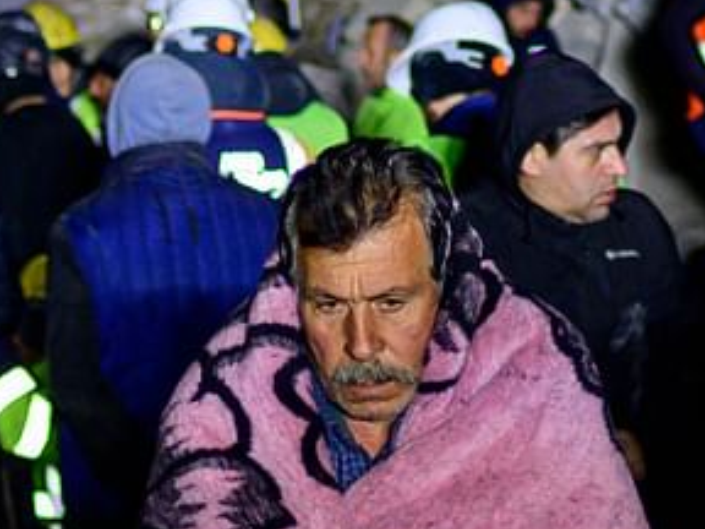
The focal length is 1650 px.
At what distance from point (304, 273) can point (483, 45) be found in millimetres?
3008

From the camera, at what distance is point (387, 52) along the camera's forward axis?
7.98 m

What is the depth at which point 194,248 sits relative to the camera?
13.9 ft

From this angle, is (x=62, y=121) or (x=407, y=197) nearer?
(x=407, y=197)

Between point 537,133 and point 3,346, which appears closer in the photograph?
point 537,133

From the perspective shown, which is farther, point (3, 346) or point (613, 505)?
point (3, 346)

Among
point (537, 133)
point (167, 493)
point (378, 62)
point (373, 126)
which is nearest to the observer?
point (167, 493)

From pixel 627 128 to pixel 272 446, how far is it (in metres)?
2.00

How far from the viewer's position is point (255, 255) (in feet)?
14.1

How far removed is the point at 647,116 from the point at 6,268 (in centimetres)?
397

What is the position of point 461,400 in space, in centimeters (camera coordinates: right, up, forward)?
(17, -21, 254)

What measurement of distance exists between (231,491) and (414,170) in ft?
2.00

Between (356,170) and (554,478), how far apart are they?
576 mm

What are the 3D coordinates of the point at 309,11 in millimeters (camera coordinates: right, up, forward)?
(-288, 1712, 11114)

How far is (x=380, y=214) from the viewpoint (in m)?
2.59

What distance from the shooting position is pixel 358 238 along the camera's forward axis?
2.58 m

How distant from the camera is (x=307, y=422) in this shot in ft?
8.18

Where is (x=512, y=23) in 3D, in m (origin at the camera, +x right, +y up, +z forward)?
(0.74, 1.12, 7.58)

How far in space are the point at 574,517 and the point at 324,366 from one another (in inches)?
17.7

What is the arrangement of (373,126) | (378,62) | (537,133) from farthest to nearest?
1. (378,62)
2. (373,126)
3. (537,133)

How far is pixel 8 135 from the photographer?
6057mm

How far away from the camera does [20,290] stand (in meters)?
5.81

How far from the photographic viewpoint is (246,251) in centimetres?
429
